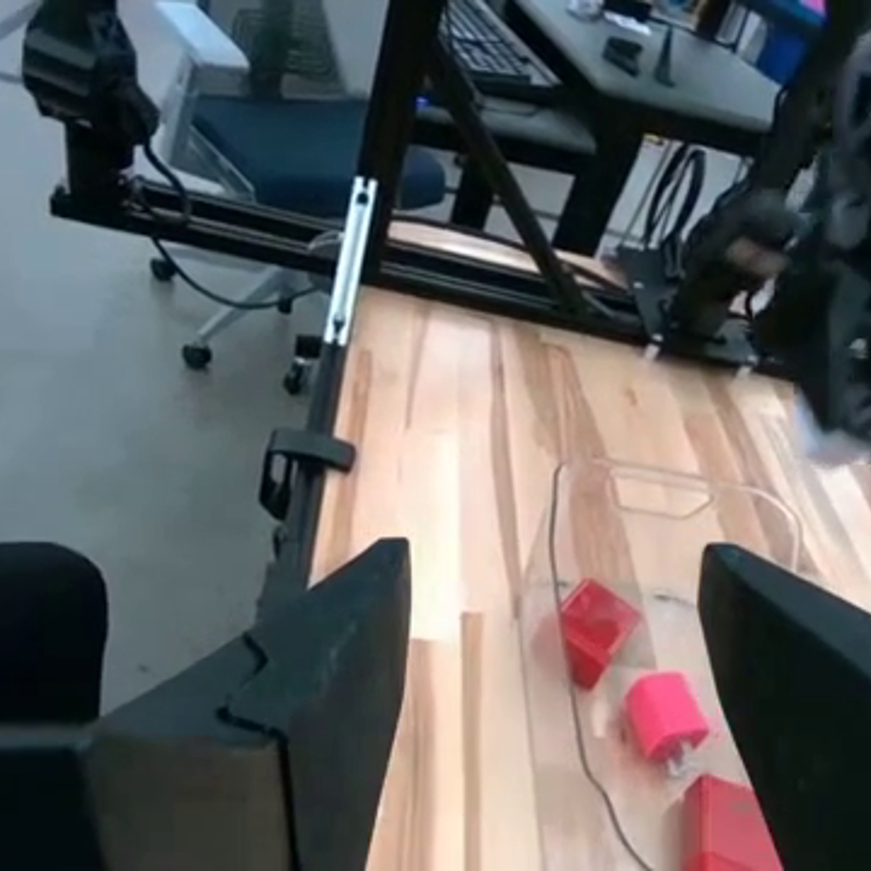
[request] How close are the fingertips to the block at (668, 727), distance-wise (inches)? A rough figure will do.
[reply] 15 inches from the fingertips.
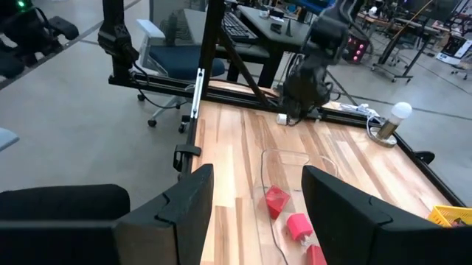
[request] How close are the fingertips to the block at (300, 228), distance-wise (inches)? A rough figure will do.
[reply] 15 inches from the fingertips.
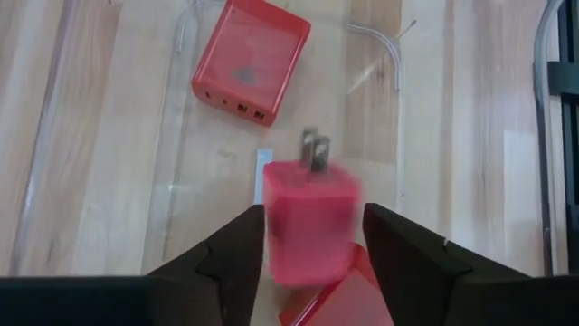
[request] How close are the fingertips to the red plug block at (240, 81), distance-wise (inches)? A rough figure will do.
[reply] 3 inches from the fingertips.
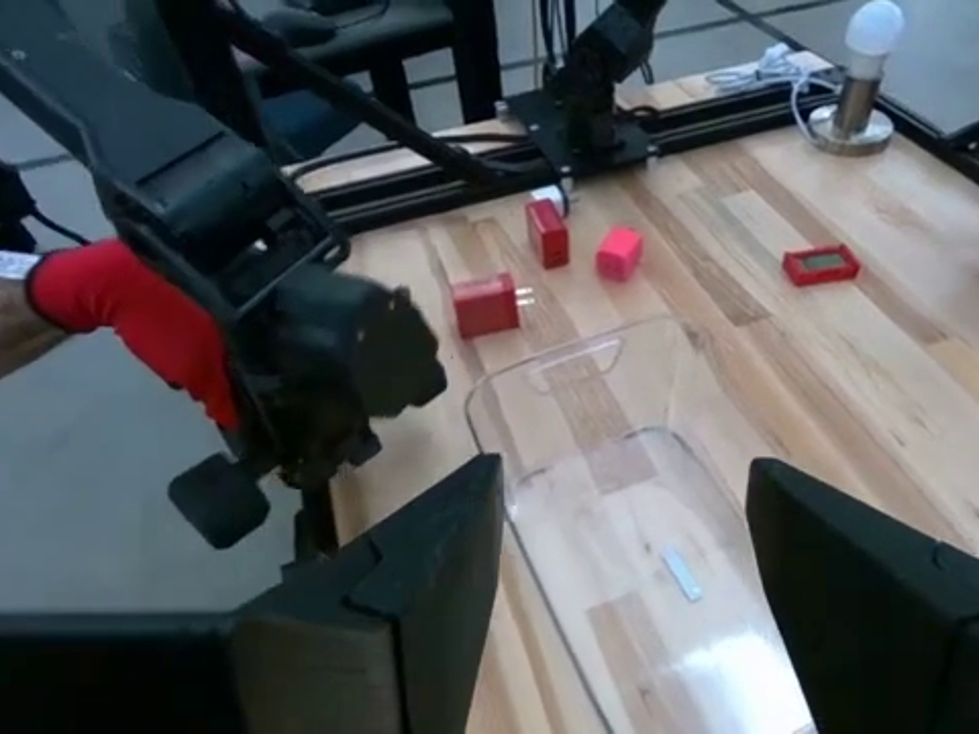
[request] How close are the fingertips to the red glove at (96, 288), distance-wise (inches)? A rough figure will do.
[reply] 14 inches from the fingertips.
